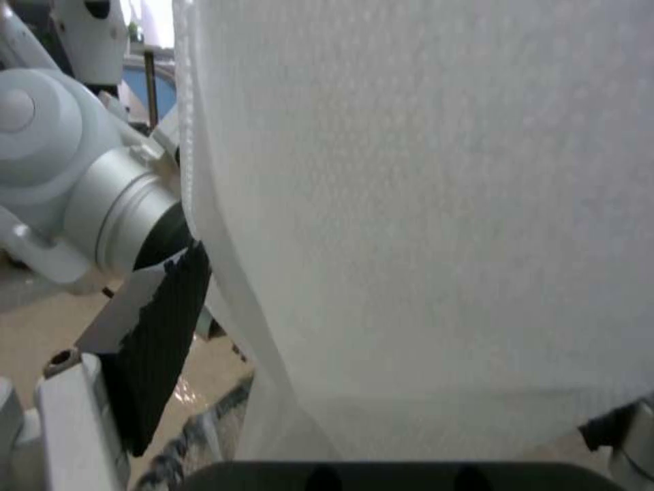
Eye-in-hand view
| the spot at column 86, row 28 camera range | 133.0 centimeters |
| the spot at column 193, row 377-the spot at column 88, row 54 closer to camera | The spot at column 193, row 377 |
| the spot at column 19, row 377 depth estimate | 78.6 centimeters |
